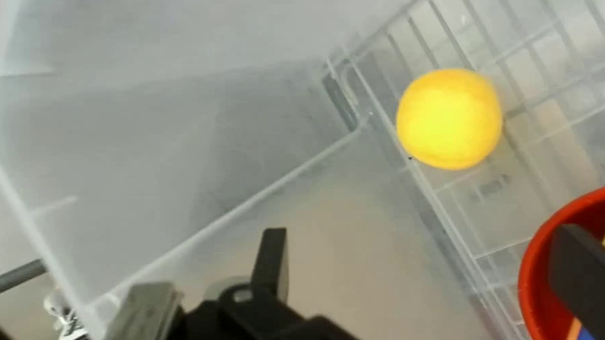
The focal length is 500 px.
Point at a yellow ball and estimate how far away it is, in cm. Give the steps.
Position in the image: (450, 113)
Opposite edges: (396, 119), (502, 119)
Apparent size = 502 - 396 = 106 px
Actual size ~ 6.6 cm
Distance from the camera = focal length * actual size / apparent size = 500 * 6.6 / 106 = 31.1 cm
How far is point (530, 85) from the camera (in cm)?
32.5
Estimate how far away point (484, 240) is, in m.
0.383
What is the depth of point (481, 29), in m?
0.331
